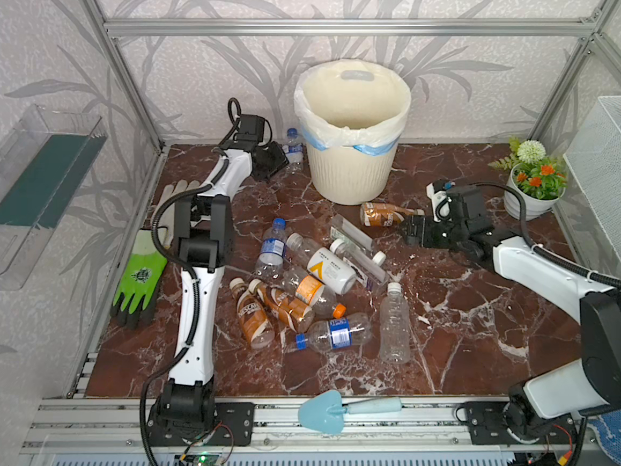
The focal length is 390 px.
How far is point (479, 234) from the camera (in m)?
0.68
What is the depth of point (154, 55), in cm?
104.6
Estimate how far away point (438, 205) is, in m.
0.82
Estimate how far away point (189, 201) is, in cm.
68.0
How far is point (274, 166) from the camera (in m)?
1.04
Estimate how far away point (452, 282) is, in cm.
94.3
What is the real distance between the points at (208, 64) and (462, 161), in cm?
78.8
